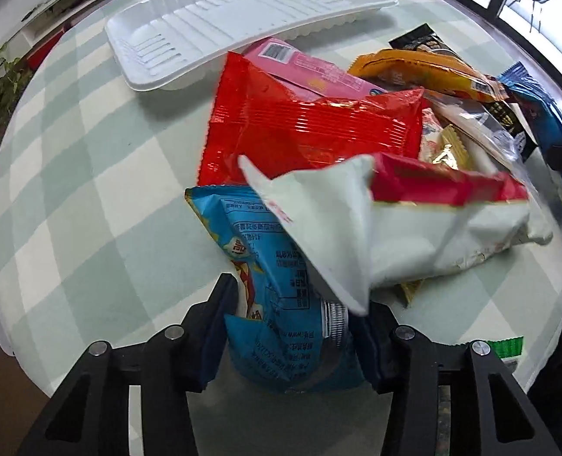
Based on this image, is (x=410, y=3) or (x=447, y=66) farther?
(x=410, y=3)

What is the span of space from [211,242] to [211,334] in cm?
7.9

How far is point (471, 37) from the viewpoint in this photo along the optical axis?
235mm

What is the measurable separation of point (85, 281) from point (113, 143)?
0.363 feet

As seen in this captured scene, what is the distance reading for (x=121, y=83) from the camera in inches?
8.01

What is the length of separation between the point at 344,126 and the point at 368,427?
0.16 meters

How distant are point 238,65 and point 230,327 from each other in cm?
13.2

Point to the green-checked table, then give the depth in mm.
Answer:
(80, 196), 164 mm

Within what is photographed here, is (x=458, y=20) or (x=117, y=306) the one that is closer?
(x=117, y=306)

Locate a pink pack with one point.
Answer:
(310,66)

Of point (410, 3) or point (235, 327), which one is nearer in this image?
point (235, 327)

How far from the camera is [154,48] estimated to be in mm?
217

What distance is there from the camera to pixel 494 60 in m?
0.22

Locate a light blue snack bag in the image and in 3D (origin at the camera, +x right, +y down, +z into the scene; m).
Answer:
[271, 248], at (-0.003, 0.007, 0.089)

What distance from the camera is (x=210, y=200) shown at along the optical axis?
10.2cm

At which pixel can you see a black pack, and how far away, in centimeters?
(423, 40), 17.2 centimeters

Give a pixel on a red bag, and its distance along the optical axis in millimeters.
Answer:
(310, 131), 118 millimeters

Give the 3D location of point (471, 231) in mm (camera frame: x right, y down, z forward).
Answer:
(89, 3, 103)

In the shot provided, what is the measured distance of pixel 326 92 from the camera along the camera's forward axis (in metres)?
0.16

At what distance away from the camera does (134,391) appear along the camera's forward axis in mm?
125

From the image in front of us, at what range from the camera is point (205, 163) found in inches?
5.85

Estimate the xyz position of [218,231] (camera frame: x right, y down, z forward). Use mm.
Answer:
(-25, 2, 106)

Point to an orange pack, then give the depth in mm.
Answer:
[419, 70], 153 mm
